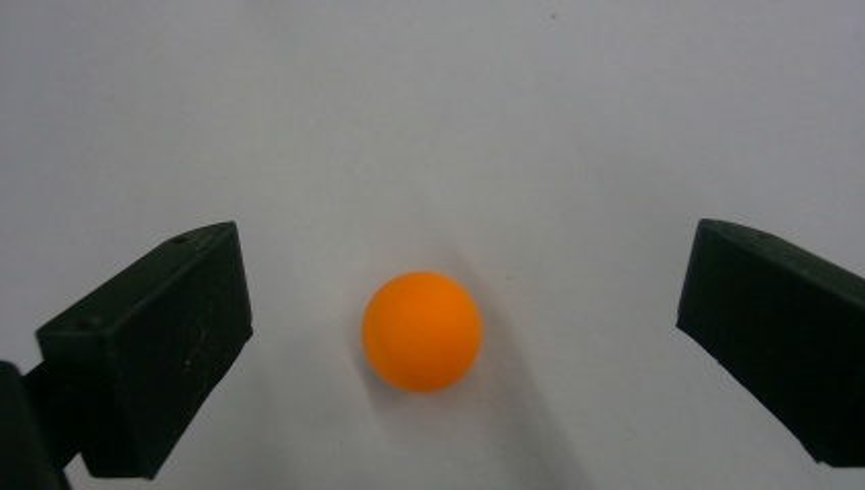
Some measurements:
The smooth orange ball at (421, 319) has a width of 3.9 cm.
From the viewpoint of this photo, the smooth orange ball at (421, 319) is 14.1 cm away.
